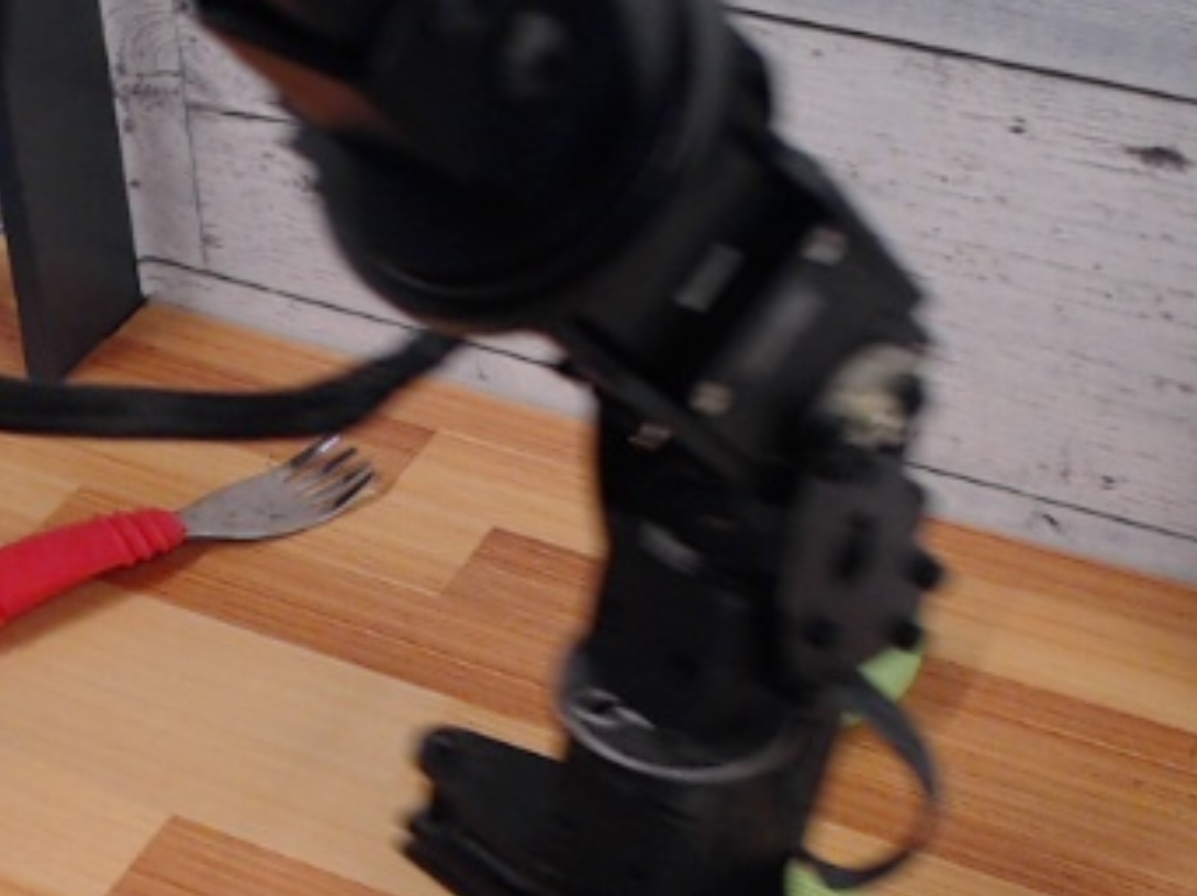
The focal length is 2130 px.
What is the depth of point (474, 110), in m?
0.203
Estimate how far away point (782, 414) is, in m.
0.272
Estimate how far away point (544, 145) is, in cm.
21.3
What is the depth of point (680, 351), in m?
0.264
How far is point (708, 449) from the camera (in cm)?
26.7
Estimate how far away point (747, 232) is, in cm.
25.4
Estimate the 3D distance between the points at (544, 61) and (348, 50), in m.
0.022
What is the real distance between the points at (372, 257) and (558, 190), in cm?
2.6
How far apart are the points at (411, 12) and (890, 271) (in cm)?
9.8
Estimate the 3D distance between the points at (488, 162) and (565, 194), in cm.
1.2
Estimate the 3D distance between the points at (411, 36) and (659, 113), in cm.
3.3
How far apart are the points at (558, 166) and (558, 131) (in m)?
0.004
